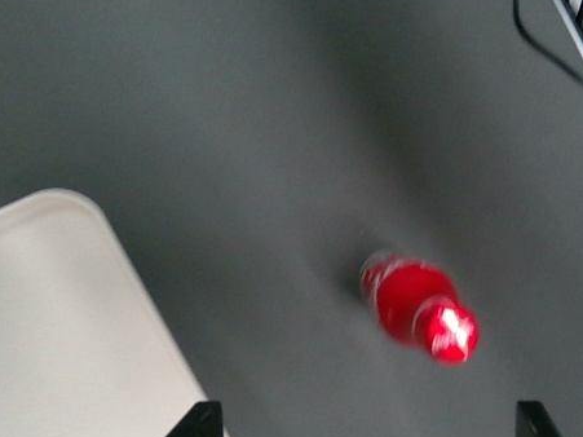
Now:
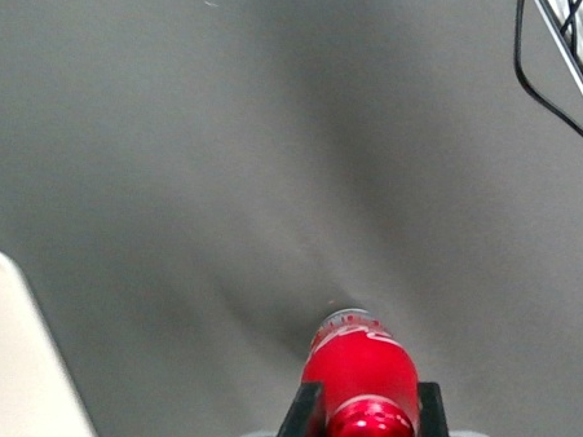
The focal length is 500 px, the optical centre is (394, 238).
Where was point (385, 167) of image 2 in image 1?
[403, 113]
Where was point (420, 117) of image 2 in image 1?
[432, 67]
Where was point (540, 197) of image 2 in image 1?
[539, 134]
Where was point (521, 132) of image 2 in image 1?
[521, 77]
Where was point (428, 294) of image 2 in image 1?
[444, 222]
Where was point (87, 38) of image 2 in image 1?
[137, 8]
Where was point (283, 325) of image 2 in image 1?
[324, 253]
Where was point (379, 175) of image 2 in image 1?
[398, 120]
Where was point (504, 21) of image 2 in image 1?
out of view
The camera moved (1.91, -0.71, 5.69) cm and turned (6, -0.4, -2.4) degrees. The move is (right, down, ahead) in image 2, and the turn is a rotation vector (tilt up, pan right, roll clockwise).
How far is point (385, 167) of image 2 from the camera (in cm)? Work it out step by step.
Same point in image 1: (403, 113)
Lens distortion: small
With the camera's turn undone = (403, 113) rotated by (-6, 0.4, 2.4) degrees = (410, 168)
Disparity in x = 410 - 385 = 25 px
Pixels from centre = 410 - 394 = 16 px
Depth = (focal length * move right - pixels from centre * move ahead) / disparity = (500 * 1.91 - 16 * 5.69) / 25 = (955 - 91.04) / 25 = 863.96 / 25 = 34.6 cm
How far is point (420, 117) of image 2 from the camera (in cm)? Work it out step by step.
Same point in image 1: (432, 67)
Lens distortion: small
With the camera's turn undone = (432, 67) rotated by (-6, 0.4, 2.4) degrees = (440, 125)
Disparity in x = 440 - 420 = 20 px
Pixels from centre = 440 - 394 = 46 px
Depth = (focal length * move right - pixels from centre * move ahead) / disparity = (500 * 1.91 - 46 * 5.69) / 20 = (955 - 261.74) / 20 = 693.26 / 20 = 34.7 cm
